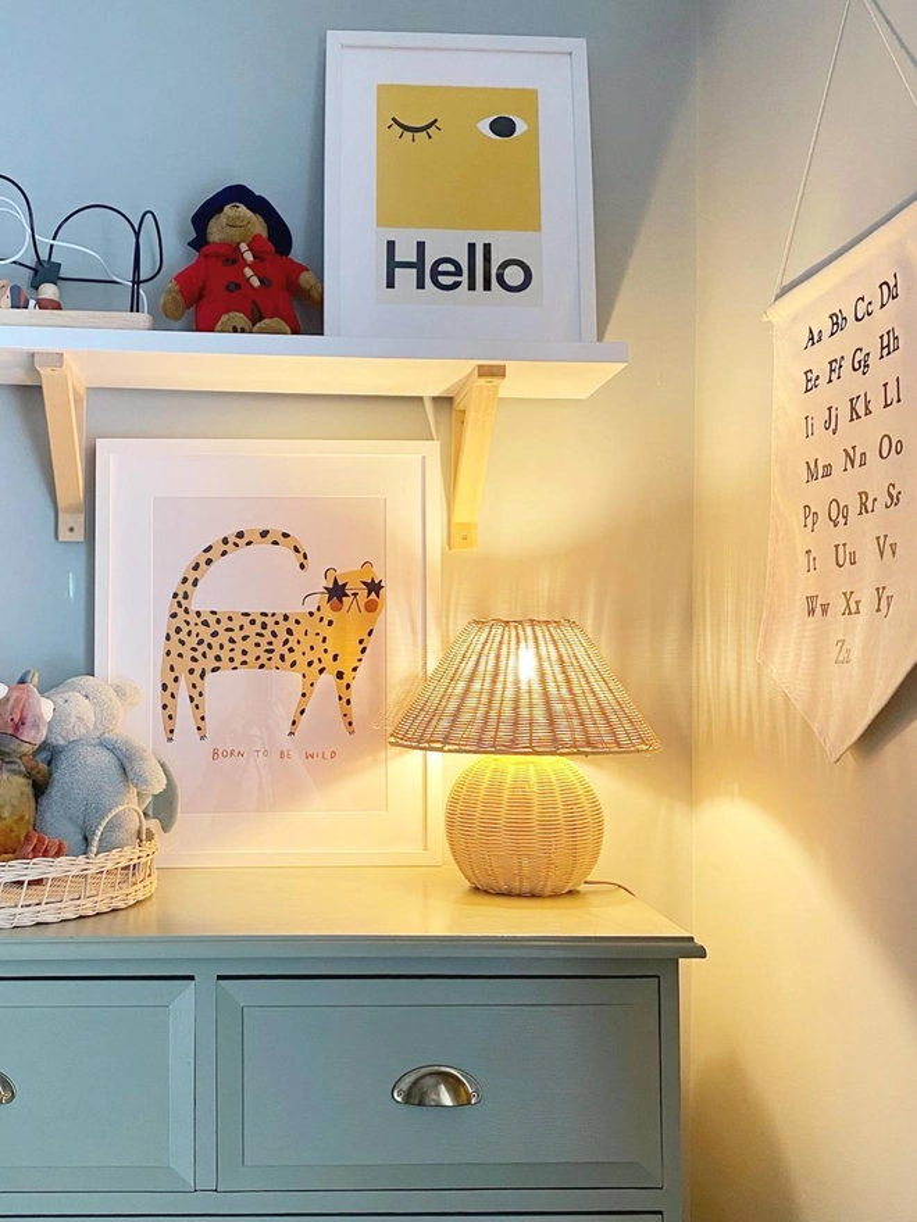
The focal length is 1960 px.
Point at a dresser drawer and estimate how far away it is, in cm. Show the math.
Position in the image: (467, 1026)
Endpoints: (217, 1085), (659, 1085)
Span in pixels = 659 - 217 = 442 px
True span ~ 51.0 cm
Distance from the camera = focal length * true span / span in pixels = 1960 * 51.0 / 442 = 226.2 cm
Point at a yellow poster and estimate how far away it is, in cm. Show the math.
Position in the image: (459, 195)
Endpoints: (453, 86), (464, 303)
Span in pixels = sqrt((464 - 453)**2 + (303 - 86)**2) = 217 px
True span ~ 30.2 cm
Distance from the camera = focal length * true span / span in pixels = 1960 * 30.2 / 217 = 272.8 cm
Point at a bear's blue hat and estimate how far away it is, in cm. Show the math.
Position in the image: (250, 203)
Endpoints: (197, 210), (288, 225)
Span in pixels = sqrt((288 - 197)**2 + (225 - 210)**2) = 92 px
True span ~ 12.6 cm
Distance from the camera = focal length * true span / span in pixels = 1960 * 12.6 / 92 = 268.4 cm
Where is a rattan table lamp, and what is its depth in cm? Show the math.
Position in the image: (523, 750)
Endpoints: (520, 620), (528, 894)
Span in pixels = sqrt((528 - 520)**2 + (894 - 620)**2) = 274 px
True span ~ 35.3 cm
Distance from the camera = focal length * true span / span in pixels = 1960 * 35.3 / 274 = 252.5 cm
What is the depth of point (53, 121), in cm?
273.9
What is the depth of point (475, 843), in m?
2.51
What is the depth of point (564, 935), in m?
2.29
